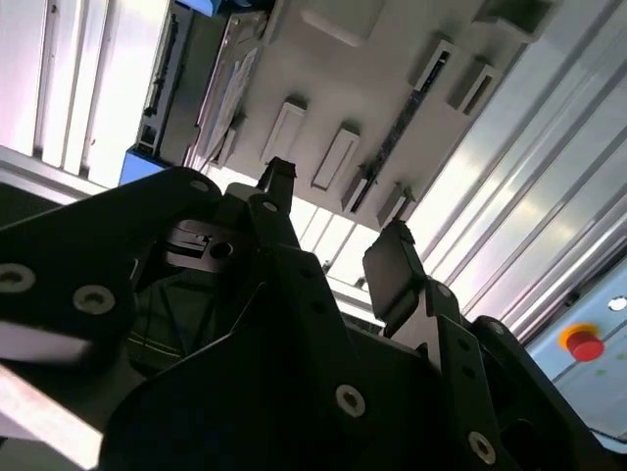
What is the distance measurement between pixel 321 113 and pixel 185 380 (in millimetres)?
269

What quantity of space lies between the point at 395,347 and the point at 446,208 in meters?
0.28

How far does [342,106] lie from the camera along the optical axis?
0.30 meters

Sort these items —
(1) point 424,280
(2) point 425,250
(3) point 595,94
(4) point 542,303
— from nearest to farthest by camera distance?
(1) point 424,280 → (3) point 595,94 → (2) point 425,250 → (4) point 542,303

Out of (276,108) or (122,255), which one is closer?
(122,255)

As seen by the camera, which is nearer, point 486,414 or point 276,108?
point 486,414

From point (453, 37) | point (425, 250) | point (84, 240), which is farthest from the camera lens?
point (425, 250)

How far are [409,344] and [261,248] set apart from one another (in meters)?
0.05

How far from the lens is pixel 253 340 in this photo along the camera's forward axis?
77 mm

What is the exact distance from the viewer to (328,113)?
30.3cm

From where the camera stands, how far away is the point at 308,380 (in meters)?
0.07

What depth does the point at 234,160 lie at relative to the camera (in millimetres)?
326

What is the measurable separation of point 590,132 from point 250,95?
0.906ft

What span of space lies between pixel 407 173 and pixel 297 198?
0.10 meters

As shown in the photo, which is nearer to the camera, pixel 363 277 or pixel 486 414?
pixel 486 414

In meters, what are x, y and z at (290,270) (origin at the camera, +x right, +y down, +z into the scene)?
(-0.005, 0.008, 0.085)

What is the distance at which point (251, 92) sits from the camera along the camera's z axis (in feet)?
0.97

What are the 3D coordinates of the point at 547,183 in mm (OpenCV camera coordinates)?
(206, -44, 337)

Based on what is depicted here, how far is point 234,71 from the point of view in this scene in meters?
0.20

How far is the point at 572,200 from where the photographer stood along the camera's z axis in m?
0.34

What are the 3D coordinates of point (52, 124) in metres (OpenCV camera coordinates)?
(-0.216, -0.091, 0.321)

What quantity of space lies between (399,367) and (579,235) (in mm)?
362

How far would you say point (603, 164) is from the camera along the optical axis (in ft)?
1.07
